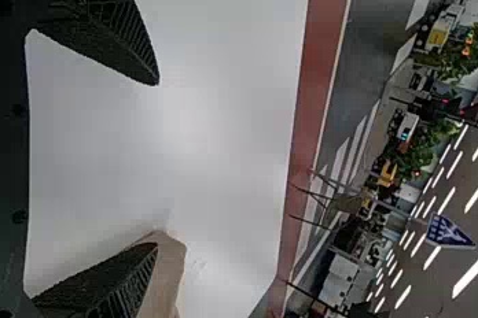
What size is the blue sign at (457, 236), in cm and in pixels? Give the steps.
Real span ≈ 47.4 cm
Edge pixels: (429, 227), (474, 242)
Apparent span = sqrt((474 - 429)^2 + (242 - 227)^2) = 47 px
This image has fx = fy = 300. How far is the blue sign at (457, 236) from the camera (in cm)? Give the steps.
Distance = focal length * real span / apparent span = 300 * 47.4 / 47 = 302.6 cm
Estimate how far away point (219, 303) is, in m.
0.671
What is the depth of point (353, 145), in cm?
547.4
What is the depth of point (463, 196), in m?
6.726
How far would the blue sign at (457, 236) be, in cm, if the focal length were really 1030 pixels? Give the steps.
Distance = focal length * real span / apparent span = 1030 * 47.4 / 47 = 1038.8 cm
